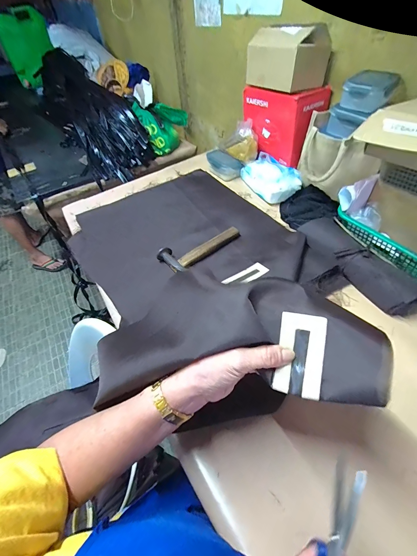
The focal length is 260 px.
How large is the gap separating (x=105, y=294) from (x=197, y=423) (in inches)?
13.43

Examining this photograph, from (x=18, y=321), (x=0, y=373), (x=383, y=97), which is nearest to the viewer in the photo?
(x=383, y=97)

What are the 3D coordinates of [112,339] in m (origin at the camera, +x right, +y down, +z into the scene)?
(-0.173, 0.112, 0.464)

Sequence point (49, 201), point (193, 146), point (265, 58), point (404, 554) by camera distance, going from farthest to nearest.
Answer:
point (193, 146), point (49, 201), point (265, 58), point (404, 554)

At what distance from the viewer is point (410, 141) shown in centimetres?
39.1

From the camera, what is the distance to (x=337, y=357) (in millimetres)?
240

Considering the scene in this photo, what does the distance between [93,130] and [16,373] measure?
1.269 meters

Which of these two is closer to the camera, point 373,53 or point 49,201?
point 373,53

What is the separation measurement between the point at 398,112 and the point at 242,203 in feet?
1.336

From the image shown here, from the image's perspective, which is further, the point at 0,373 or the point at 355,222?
the point at 0,373

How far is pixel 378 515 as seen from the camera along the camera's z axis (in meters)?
0.326

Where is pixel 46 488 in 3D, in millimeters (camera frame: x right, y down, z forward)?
(-153, 198, 243)

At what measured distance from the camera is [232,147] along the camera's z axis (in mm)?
850

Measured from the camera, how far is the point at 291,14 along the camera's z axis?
78.0 cm

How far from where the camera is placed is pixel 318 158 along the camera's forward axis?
2.184ft

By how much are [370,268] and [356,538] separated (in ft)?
1.370

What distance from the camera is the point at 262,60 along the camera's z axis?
0.736 metres

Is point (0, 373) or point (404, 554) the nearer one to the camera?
point (404, 554)

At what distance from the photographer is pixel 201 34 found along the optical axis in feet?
3.601

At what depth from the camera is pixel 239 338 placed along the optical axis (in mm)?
255

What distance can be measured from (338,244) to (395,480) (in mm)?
440

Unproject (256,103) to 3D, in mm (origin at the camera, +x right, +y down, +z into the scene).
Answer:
(154, -562, 828)

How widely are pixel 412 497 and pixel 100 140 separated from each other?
4.493 ft
